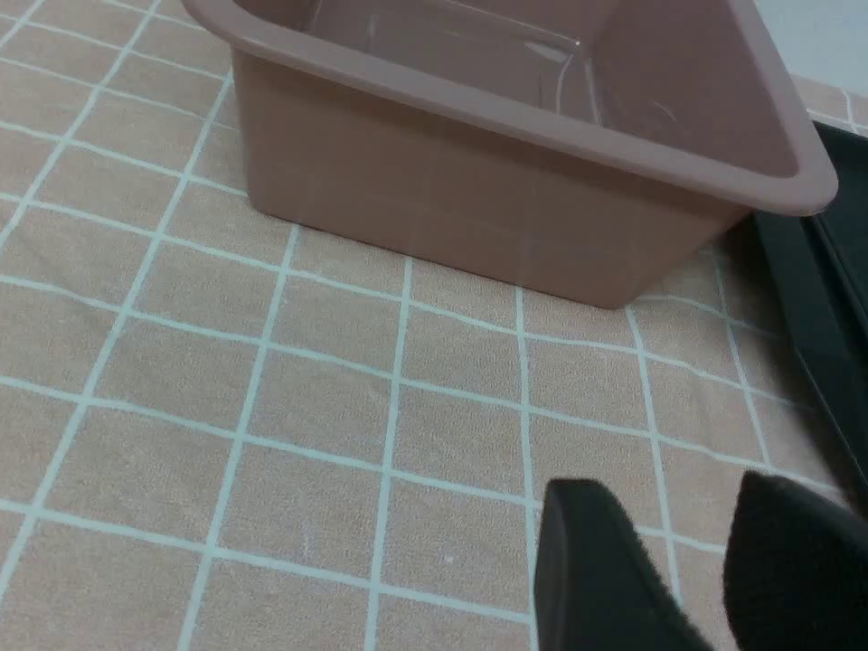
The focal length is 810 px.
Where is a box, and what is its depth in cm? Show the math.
Position in the image: (476, 200)
Endpoints: (243, 154), (825, 154)
Apparent size = 825 − 243 = 582 px
True size ≈ 20.2 cm
Depth = focal length × true size / apparent size = 810 × 20.2 / 582 = 28.1 cm
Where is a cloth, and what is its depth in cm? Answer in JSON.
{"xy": [134, 379], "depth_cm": 25.6}
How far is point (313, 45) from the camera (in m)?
0.24
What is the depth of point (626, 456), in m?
0.28
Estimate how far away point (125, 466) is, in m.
0.24
